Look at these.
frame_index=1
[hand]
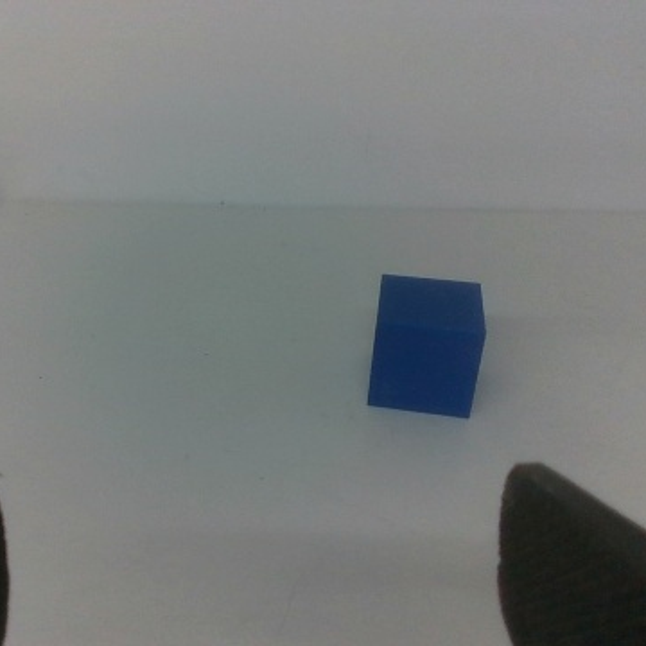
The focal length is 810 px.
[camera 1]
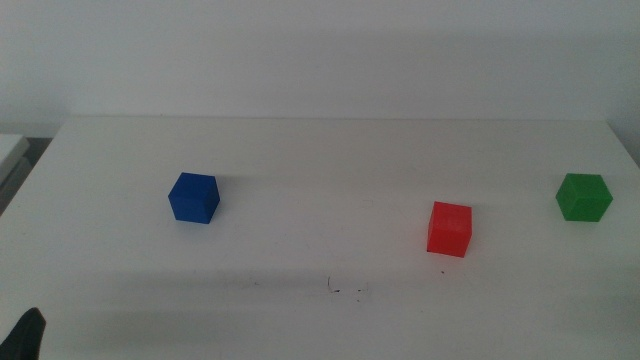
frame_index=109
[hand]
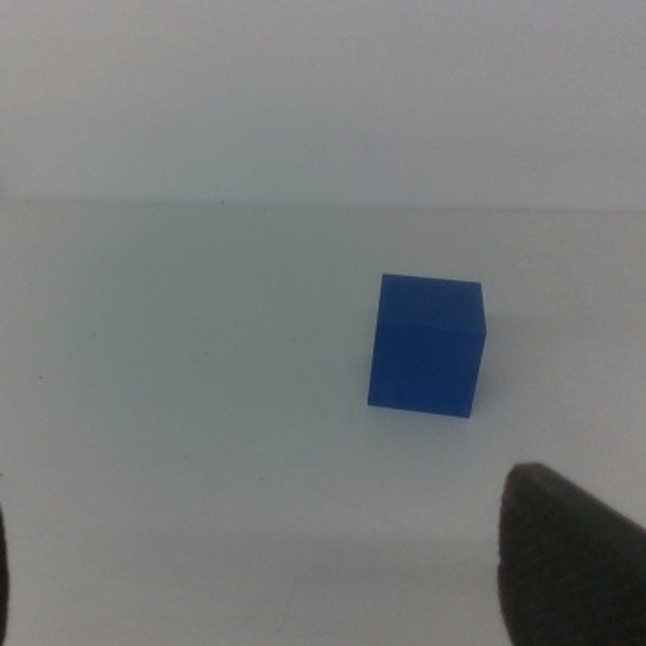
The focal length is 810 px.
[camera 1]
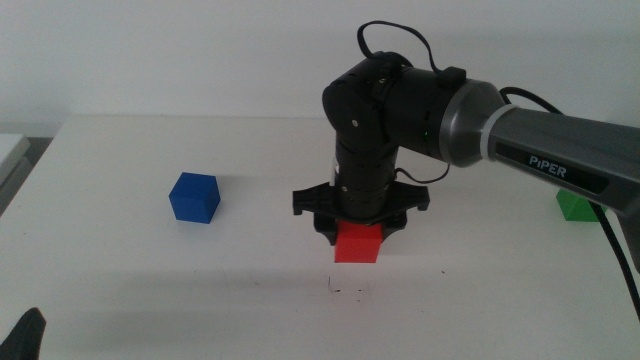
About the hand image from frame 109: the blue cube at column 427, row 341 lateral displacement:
9.1 cm to the right.
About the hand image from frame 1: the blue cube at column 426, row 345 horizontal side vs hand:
Right.
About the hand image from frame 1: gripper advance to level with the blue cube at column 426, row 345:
25.4 cm.
